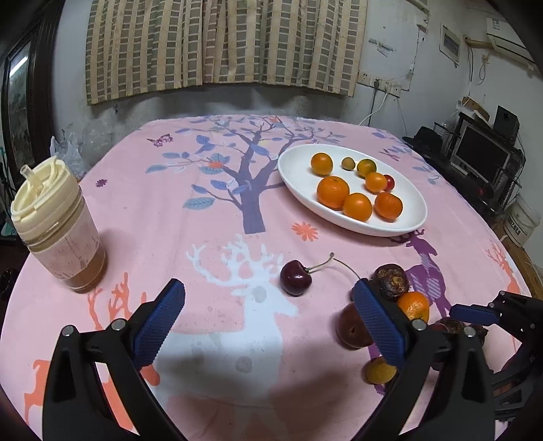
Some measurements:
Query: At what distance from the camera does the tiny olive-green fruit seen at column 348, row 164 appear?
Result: 35.9 cm.
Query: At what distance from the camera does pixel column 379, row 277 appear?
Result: 17.9 cm.
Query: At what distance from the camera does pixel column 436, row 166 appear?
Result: 88.5 cm.
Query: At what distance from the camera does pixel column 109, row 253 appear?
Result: 18.2 cm.
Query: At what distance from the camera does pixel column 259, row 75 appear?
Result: 77.3 cm.
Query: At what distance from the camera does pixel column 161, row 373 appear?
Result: 11.1 cm.
